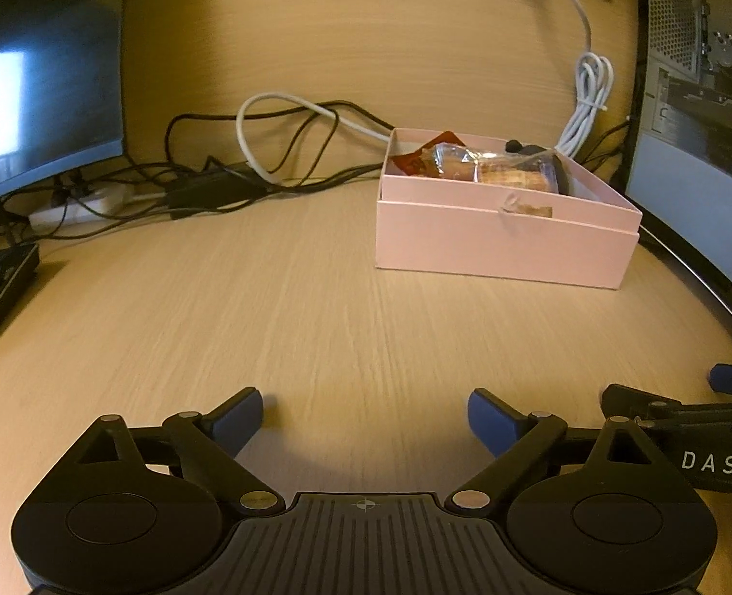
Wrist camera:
* **more remote of the point at (x=611, y=57) and the point at (x=558, y=433):** the point at (x=611, y=57)
* **camera depth of the point at (x=539, y=30):** 30.1 cm
* **relative depth the point at (x=368, y=47) wrt the point at (x=403, y=240):** 9.4 cm
* **distance camera to the point at (x=189, y=350):** 18.1 cm
